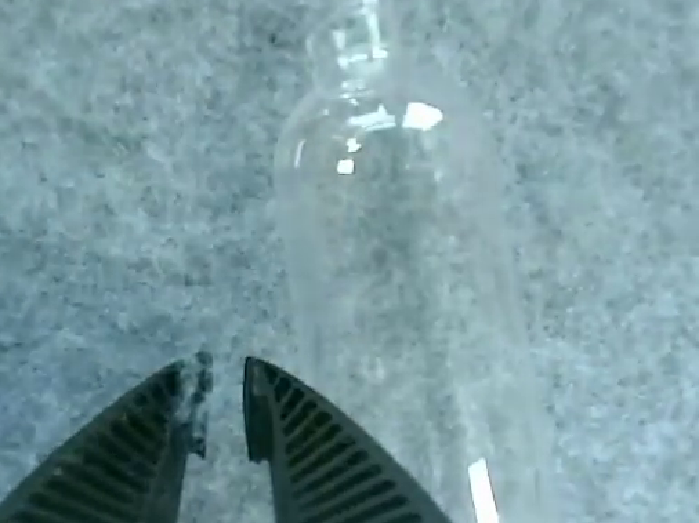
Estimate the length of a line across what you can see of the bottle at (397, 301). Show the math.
Actual size: about 5.1 cm
Edge pixels: (295, 321), (513, 279)
Size in pixels = sqrt((513 - 295)^2 + (321 - 279)^2) = 222 px
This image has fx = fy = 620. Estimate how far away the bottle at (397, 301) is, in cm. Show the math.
Distance from the camera = focal length * actual size / size in pixels = 620 * 5.1 / 222 = 14.2 cm
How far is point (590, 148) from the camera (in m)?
0.15
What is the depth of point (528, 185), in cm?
14.5
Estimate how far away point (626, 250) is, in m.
0.15
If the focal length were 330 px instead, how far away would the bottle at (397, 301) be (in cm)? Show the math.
Distance from the camera = focal length * actual size / size in pixels = 330 * 5.1 / 222 = 7.6 cm
